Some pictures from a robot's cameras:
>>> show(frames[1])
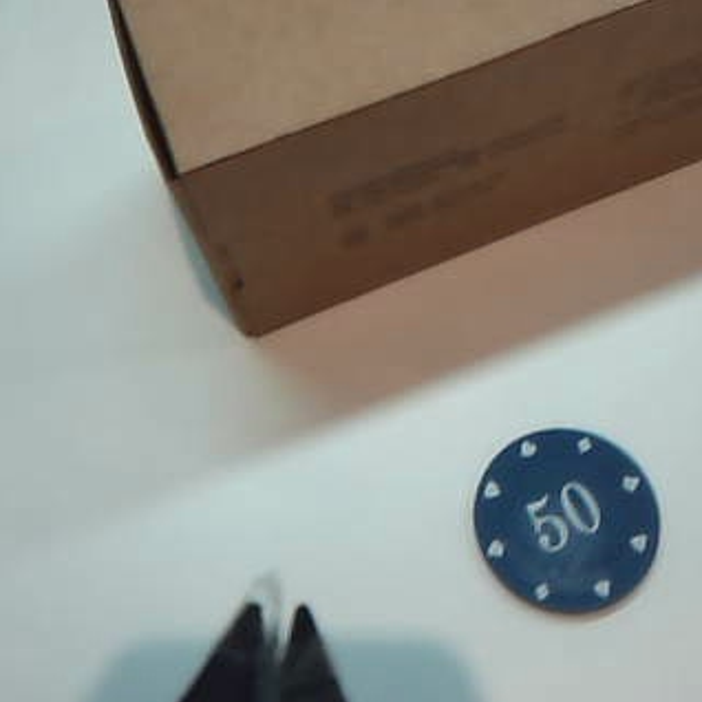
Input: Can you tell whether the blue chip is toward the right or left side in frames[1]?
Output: right
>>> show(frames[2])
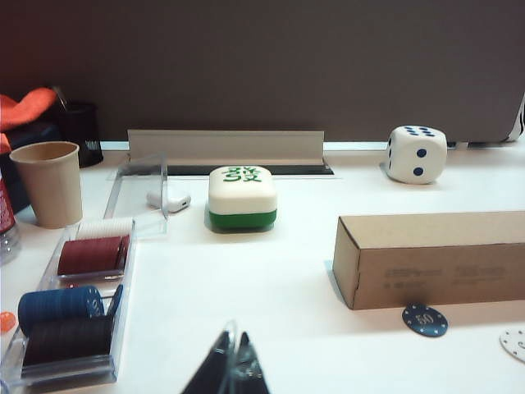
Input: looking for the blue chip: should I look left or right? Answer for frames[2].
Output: right
